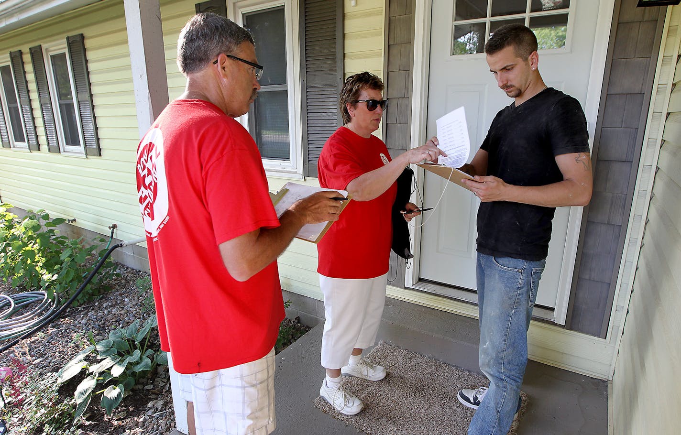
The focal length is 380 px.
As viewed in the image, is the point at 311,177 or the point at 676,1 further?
the point at 311,177

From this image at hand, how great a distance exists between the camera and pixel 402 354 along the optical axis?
263cm

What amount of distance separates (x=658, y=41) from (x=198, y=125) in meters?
2.25

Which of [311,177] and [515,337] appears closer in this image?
[515,337]

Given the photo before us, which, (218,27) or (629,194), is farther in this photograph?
(629,194)

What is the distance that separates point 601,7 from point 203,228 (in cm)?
230

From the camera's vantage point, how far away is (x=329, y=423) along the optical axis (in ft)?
6.82

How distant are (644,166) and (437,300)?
1.53m

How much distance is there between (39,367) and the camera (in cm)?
336

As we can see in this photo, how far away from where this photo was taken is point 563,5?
7.19ft

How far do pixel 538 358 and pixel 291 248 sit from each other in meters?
2.29

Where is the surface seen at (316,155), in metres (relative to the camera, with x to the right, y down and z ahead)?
(-0.21, -0.55, 3.38)

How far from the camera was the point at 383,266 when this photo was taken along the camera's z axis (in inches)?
81.0

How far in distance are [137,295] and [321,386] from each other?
3.49 m

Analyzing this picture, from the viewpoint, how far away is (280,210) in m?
1.35

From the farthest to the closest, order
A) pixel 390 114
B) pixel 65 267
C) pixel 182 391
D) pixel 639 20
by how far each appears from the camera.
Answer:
pixel 65 267
pixel 390 114
pixel 639 20
pixel 182 391

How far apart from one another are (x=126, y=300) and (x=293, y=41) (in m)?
3.66

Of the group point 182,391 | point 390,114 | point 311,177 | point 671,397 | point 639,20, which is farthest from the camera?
point 311,177

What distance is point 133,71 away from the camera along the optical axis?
173cm

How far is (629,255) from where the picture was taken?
2.17 m

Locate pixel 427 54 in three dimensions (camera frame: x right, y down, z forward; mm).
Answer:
(603, -1129, 2646)

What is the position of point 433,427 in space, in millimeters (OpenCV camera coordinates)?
(488, 1106, 2020)

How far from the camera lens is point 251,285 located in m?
1.22
